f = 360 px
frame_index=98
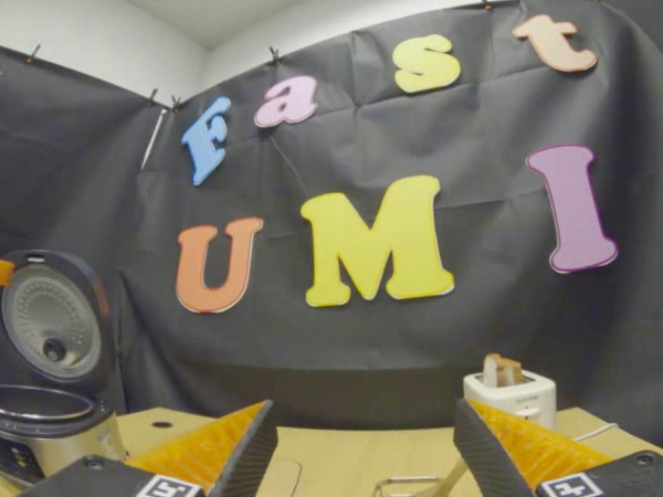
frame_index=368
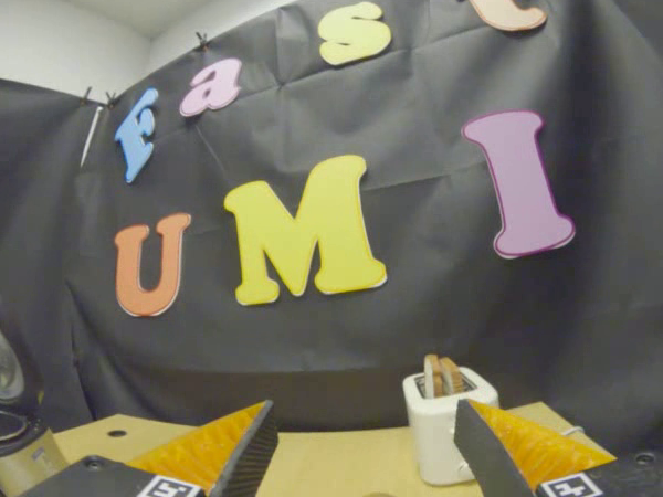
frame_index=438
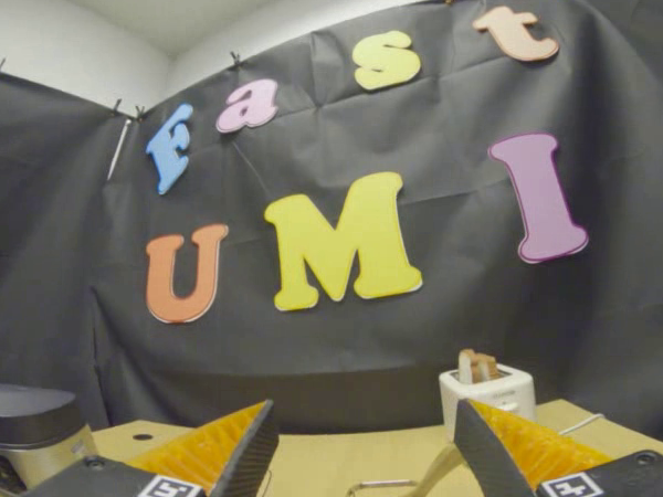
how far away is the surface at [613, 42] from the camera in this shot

24.1 inches.

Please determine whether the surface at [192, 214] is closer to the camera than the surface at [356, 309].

No.

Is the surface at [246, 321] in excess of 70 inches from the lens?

No.

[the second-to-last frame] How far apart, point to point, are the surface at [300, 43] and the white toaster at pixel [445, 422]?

43.4 inches.

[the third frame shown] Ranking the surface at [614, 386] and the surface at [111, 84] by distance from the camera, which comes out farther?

The surface at [111, 84].

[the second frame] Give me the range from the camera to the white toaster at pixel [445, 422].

15.8 inches.

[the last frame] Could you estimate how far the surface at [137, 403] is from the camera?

39.8 inches.

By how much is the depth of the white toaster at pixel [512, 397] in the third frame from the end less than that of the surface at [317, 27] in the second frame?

18.7 inches.

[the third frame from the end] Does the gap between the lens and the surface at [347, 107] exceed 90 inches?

No.

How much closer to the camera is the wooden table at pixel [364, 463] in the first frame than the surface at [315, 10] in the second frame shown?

14.5 inches.

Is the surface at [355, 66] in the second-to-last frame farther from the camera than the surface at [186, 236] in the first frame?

No.

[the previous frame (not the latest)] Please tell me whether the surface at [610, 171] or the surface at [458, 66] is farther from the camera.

The surface at [458, 66].

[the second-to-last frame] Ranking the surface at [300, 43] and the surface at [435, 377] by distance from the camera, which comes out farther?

The surface at [300, 43].

